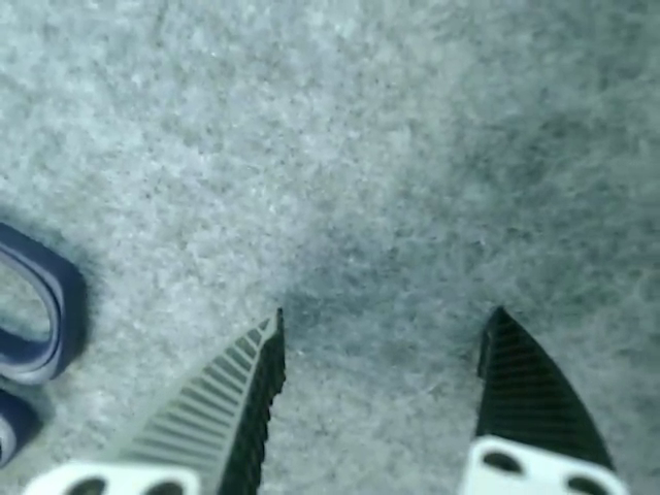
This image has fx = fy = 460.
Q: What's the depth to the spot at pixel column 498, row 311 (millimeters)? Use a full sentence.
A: Along the camera's viewing axis, the spot at pixel column 498, row 311 is 132 mm out.
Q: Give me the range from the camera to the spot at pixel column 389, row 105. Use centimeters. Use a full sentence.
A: The camera sees the spot at pixel column 389, row 105 at a depth of 12.5 cm.
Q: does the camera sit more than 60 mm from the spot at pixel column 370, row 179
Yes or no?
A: yes
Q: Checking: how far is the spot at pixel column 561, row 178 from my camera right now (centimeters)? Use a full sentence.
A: In this image, the depth of the spot at pixel column 561, row 178 is roughly 12.8 cm.
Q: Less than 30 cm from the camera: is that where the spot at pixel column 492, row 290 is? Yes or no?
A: yes
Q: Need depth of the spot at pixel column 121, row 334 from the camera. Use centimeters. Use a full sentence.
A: The spot at pixel column 121, row 334 lies at roughly 15.1 cm from the camera.
